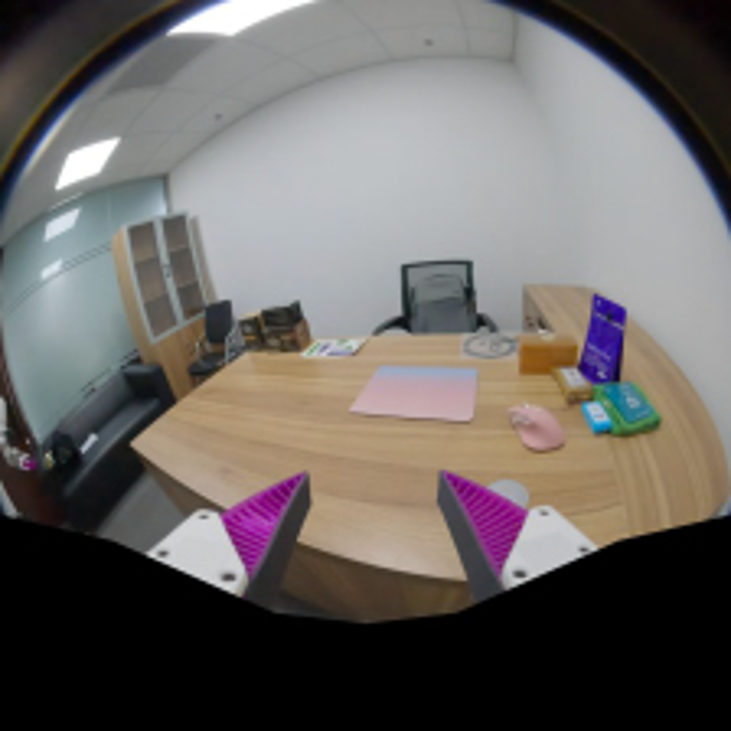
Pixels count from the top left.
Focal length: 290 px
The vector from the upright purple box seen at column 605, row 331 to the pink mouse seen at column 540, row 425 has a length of 30.1 centimetres.
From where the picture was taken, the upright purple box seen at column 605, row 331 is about 45.3 centimetres away.
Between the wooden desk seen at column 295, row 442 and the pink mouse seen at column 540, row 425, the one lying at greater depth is the wooden desk.
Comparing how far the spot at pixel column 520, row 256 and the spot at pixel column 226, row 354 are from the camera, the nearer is the spot at pixel column 520, row 256.
